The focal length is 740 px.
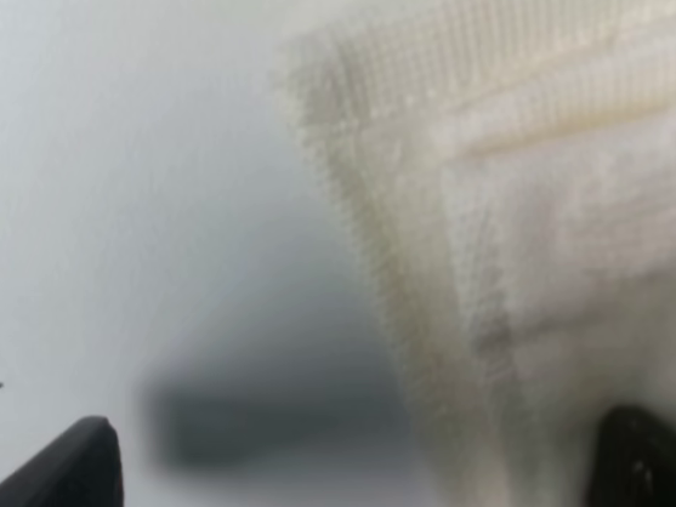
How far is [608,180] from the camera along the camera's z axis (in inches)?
4.12

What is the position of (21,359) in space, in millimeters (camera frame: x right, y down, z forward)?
(-54, 18, 126)

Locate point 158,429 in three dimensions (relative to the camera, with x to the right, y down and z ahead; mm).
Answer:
(-32, 31, 131)

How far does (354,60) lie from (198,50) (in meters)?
0.02

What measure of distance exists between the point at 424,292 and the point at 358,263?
11mm

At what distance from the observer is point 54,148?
11.0 cm

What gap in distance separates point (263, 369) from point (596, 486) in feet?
0.18

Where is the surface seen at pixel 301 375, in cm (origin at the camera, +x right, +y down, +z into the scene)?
(-0.6, 2.0, 12.4)

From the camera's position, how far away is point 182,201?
0.369 feet

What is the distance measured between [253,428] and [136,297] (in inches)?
1.21

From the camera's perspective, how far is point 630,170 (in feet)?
0.34

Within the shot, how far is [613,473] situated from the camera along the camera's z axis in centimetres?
10.9

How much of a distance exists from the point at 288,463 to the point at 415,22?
78 millimetres

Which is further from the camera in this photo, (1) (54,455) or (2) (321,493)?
(2) (321,493)

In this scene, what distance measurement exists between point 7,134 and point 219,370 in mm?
50

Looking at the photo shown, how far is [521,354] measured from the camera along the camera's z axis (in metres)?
0.12

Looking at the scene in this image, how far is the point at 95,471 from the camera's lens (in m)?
0.10

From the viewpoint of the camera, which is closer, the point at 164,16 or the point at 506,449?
the point at 164,16

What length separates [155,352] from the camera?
0.12 metres

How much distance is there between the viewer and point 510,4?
0.10 metres
